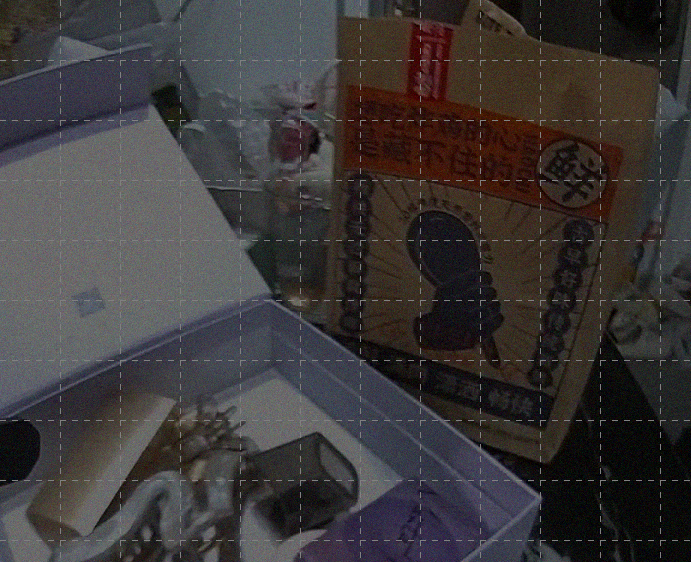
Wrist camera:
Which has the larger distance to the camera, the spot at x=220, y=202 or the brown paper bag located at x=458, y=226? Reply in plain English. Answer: Between the brown paper bag located at x=458, y=226 and the spot at x=220, y=202, the one that lies farther from the camera is the spot at x=220, y=202.
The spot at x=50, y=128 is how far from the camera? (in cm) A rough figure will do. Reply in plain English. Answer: In this image, the depth of the spot at x=50, y=128 is roughly 39 cm.
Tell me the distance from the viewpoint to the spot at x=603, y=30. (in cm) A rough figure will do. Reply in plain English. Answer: The picture puts the spot at x=603, y=30 at a depth of 228 cm.
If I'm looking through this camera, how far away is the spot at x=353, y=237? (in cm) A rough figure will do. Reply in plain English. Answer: The z-distance from the camera to the spot at x=353, y=237 is 30 cm.
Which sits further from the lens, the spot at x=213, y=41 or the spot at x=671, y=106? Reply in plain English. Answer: Between the spot at x=671, y=106 and the spot at x=213, y=41, the greater distance from the camera belongs to the spot at x=213, y=41.
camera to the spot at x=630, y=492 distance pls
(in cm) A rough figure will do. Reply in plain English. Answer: From where the picture was taken, the spot at x=630, y=492 is about 28 cm away.
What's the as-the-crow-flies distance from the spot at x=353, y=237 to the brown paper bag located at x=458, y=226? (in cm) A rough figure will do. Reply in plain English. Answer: The spot at x=353, y=237 and the brown paper bag located at x=458, y=226 are 6 cm apart.
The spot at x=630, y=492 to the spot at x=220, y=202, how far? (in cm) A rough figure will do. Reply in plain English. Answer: In the real scene, the spot at x=630, y=492 and the spot at x=220, y=202 are separated by 34 cm, point to point.
